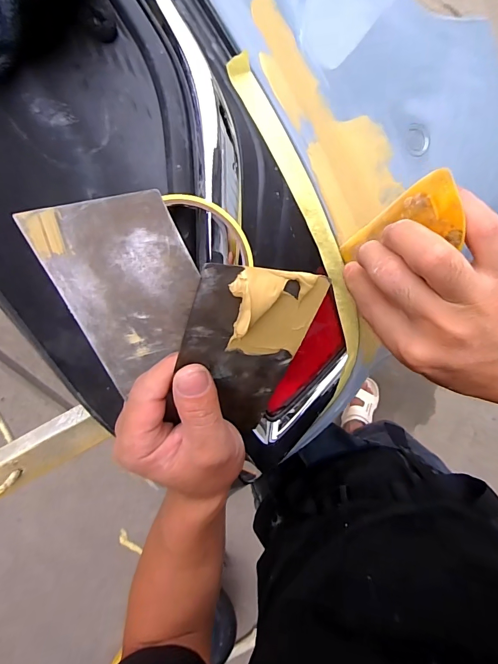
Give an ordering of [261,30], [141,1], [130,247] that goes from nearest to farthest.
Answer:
[130,247]
[141,1]
[261,30]

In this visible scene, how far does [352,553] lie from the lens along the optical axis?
1.141 feet

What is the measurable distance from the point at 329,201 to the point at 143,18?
0.154m

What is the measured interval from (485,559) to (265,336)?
0.281 metres

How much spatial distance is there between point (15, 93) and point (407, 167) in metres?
0.282

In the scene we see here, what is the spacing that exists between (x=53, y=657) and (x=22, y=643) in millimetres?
113

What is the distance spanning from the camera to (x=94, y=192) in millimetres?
225

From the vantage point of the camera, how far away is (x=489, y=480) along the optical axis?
4.378 feet

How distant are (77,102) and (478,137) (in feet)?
1.063

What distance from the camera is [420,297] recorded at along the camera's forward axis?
192mm

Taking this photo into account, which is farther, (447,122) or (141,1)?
(447,122)

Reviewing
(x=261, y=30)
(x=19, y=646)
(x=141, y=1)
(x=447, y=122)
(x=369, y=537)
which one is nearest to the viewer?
(x=141, y=1)

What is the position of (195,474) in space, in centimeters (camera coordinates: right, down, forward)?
(-3.1, 8.2, 21.6)

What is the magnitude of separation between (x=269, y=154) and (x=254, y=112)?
2.7 centimetres

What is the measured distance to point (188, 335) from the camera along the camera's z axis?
0.186 metres

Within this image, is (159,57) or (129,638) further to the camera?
(129,638)

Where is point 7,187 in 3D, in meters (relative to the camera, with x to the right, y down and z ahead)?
(-0.166, -0.099, 0.257)

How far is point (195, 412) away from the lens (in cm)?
19.6

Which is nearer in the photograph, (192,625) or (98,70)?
(98,70)

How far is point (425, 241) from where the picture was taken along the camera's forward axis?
0.590 feet

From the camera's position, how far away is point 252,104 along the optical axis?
24.2cm

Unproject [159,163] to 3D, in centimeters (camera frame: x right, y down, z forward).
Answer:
(-5.6, -10.5, 23.4)

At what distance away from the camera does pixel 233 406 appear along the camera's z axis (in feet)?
0.783
